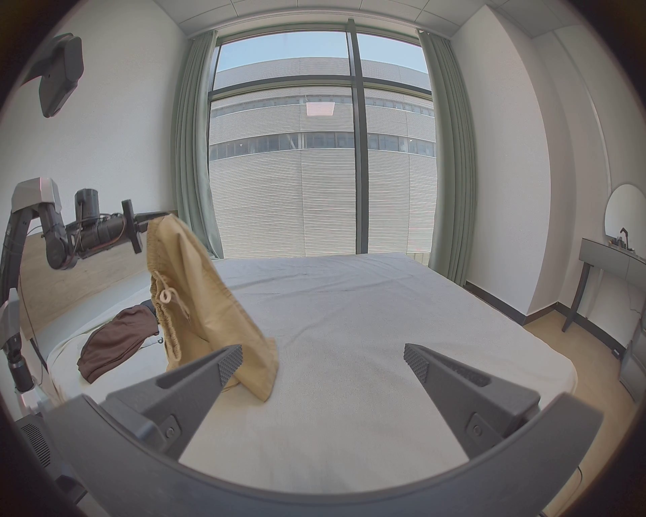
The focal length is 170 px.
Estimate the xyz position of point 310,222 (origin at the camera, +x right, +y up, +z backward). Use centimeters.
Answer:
(-11.4, 32.4, -157.3)

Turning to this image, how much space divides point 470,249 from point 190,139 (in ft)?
9.33

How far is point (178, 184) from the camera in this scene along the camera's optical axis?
1.16 m

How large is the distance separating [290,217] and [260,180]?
43.5 centimetres

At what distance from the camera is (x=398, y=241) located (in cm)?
155.7

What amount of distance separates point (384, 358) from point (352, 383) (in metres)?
0.12

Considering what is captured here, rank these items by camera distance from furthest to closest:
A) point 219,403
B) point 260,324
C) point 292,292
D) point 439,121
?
1. point 439,121
2. point 292,292
3. point 260,324
4. point 219,403

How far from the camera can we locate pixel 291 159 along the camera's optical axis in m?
1.41

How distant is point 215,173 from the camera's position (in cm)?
136.3

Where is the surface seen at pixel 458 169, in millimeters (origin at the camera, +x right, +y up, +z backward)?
(1267, 832, -1247)

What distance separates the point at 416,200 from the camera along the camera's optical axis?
1.47m

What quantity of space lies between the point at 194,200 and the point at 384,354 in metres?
1.69

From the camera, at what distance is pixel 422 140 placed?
1331 mm

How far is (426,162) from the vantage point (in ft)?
4.53

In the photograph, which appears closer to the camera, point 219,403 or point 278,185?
point 219,403

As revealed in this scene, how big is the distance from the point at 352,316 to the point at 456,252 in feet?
4.88

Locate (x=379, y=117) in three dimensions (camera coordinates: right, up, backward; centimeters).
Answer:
(52.3, 129.6, -128.8)

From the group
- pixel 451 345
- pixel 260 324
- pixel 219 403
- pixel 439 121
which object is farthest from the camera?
pixel 439 121

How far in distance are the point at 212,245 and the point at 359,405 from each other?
5.293 feet

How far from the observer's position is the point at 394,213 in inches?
58.97

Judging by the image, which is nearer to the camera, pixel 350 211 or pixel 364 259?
pixel 364 259

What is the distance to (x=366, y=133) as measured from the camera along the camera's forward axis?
126.5 cm

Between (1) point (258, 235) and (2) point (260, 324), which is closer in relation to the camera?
(2) point (260, 324)
